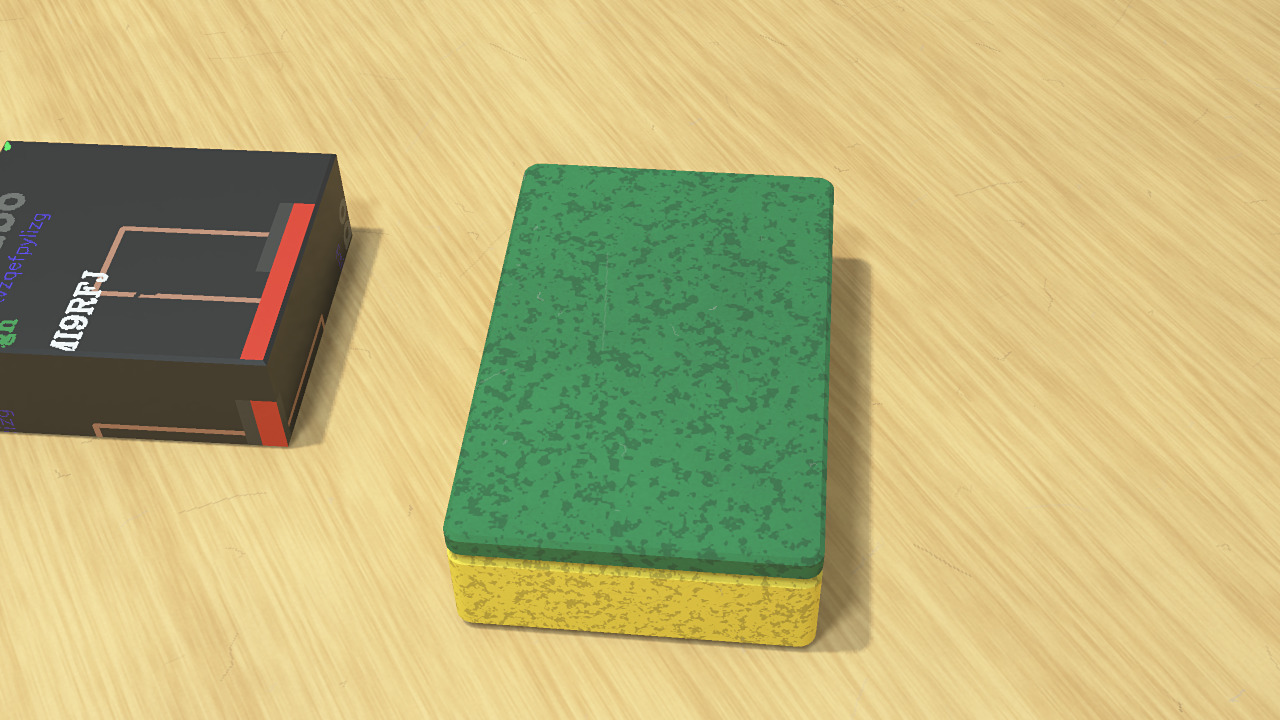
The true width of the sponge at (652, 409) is 7.0 centimetres.
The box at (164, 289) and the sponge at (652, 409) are 11.0 centimetres apart.
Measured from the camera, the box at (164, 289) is 34.4 centimetres away.
